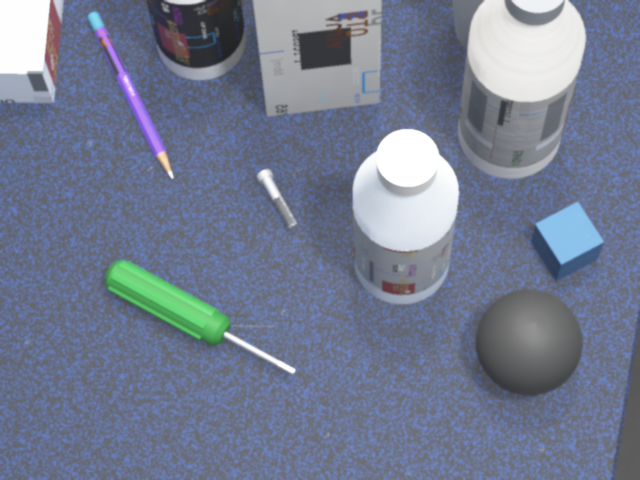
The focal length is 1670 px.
In this photo, of the bottle at [404, 218] and the pencil at [129, 90], the more distant one is the pencil.
The ball at [529, 342] lies at roughly 86.1 cm from the camera.
A string stretched from the spot at [397, 300] to the bolt at [276, 197] would measure 9.2 cm.
The spot at [397, 300] is at a depth of 92.4 cm.
The spot at [196, 57] and the spot at [123, 260] sit about 12.6 cm from each other.
